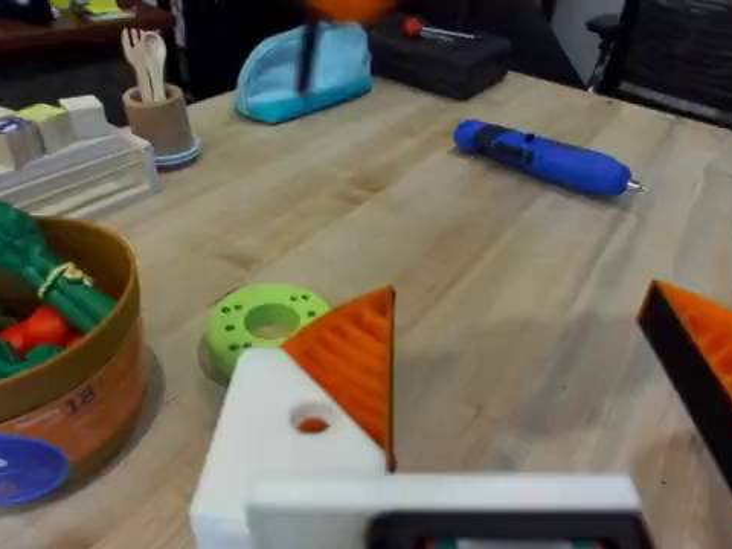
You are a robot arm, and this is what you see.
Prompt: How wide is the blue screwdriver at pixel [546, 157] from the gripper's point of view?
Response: 0.046 m

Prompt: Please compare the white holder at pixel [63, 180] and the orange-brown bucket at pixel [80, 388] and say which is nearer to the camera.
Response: The orange-brown bucket

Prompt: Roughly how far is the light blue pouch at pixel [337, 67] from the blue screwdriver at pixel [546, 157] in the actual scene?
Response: 0.314 m

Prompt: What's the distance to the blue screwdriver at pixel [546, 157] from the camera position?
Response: 0.611 m

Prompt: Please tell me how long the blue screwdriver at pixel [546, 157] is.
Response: 0.220 m

